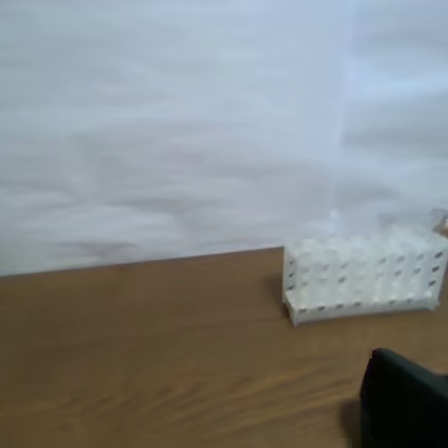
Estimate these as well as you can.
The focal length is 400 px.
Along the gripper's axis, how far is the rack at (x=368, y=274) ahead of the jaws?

about 32.9cm

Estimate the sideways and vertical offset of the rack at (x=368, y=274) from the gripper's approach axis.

22.8cm right / 18.5cm down

